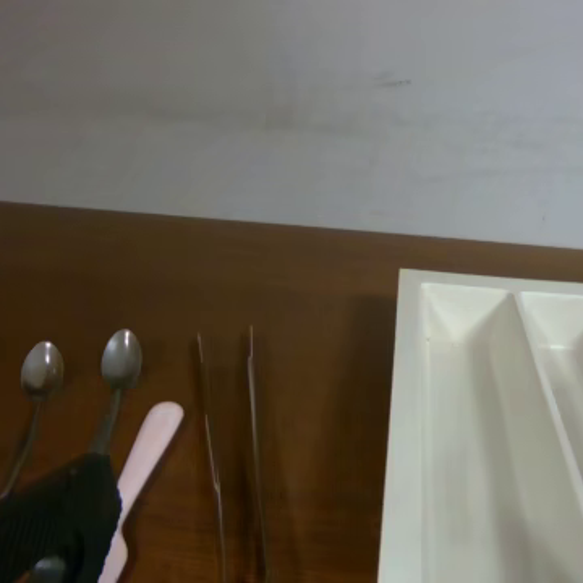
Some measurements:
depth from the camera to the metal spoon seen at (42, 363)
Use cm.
about 36.2cm
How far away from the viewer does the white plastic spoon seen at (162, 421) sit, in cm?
about 33.4cm
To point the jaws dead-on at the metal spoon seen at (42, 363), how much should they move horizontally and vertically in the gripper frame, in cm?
left by 22.8cm, then down by 13.1cm
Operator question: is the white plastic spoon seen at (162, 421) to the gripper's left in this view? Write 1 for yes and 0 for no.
1
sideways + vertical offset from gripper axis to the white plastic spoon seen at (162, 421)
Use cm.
left by 13.3cm, then down by 14.8cm
